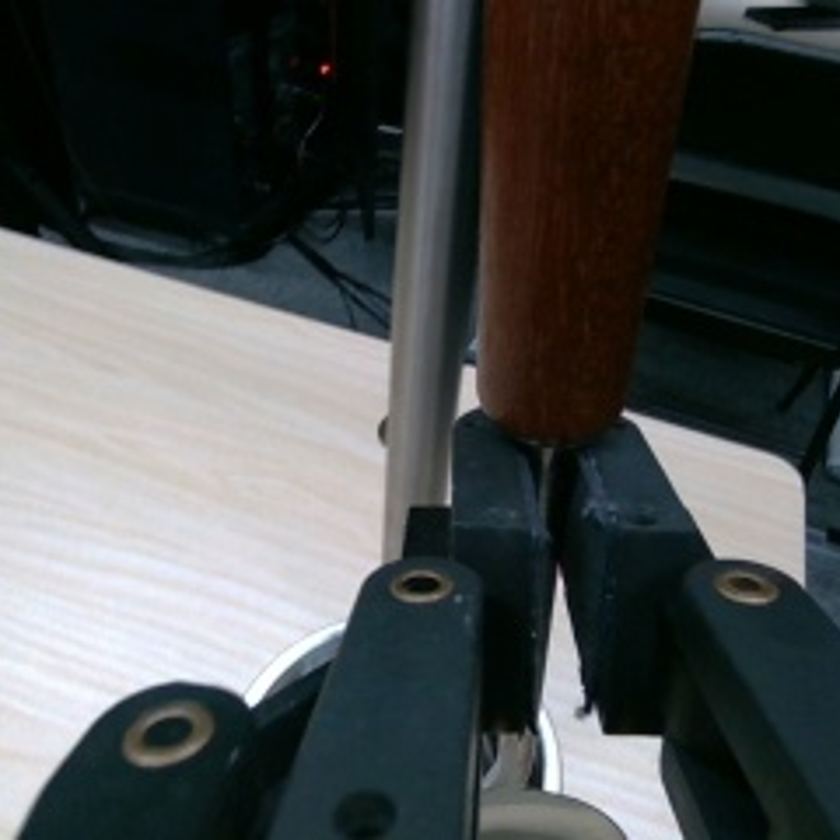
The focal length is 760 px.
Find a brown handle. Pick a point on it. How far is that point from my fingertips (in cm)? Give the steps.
Where the fingertips would meet: pixel (531, 463), depth ≈ 11.2 cm
Brown handle: pixel (582, 57), depth ≈ 6.9 cm
Ahead = object depth - fingertip depth = 6.9 - 11.2 = -4.3 cm
Right of the fingertips ≈ 0.1 cm
Down from the fingertips ≈ -3.9 cm
Total distance = sqrt(ahead^2 + right^2 + down^2) = sqrt((-4.3)^2 + 0.1^2 + (-3.9)^2) = 5.8 cm
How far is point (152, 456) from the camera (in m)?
0.466
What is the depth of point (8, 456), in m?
0.454
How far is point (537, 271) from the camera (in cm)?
8.1
